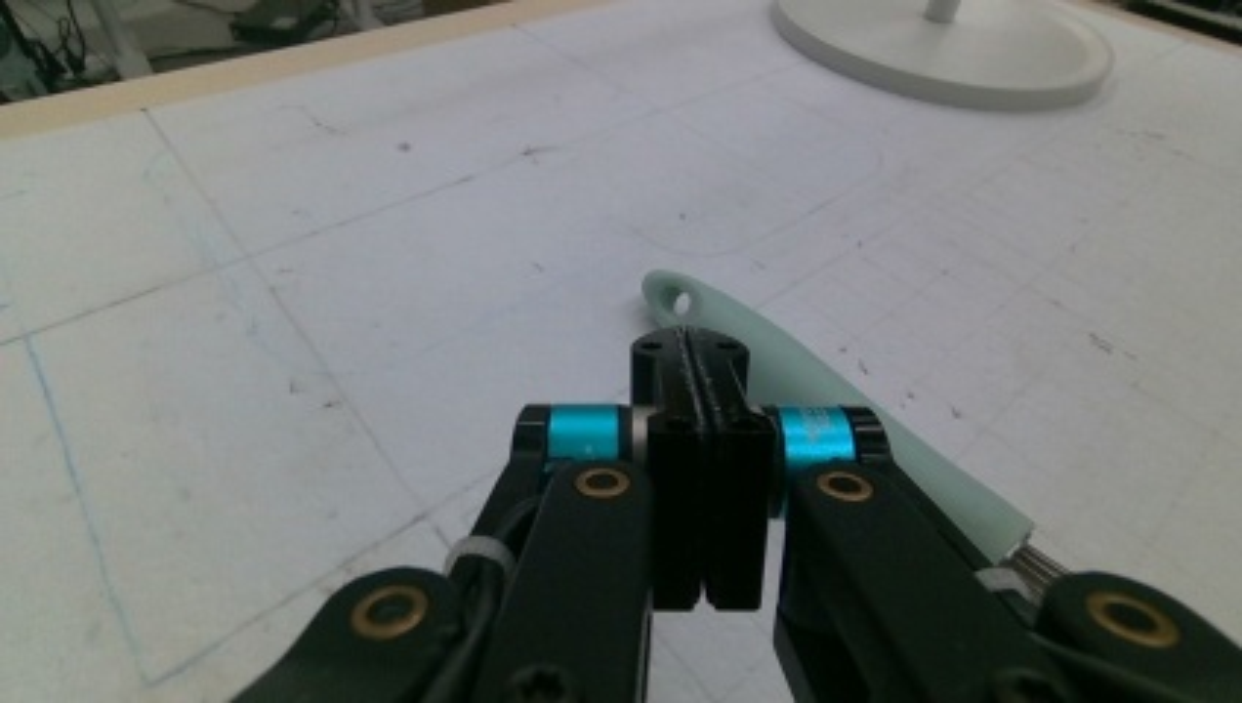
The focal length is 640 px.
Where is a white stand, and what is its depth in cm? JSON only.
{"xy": [994, 54], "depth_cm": 37.4}
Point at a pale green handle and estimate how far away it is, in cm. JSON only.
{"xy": [795, 379], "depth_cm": 17.6}
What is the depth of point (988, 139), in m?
0.325
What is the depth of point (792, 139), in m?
0.308
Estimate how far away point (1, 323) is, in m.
0.193
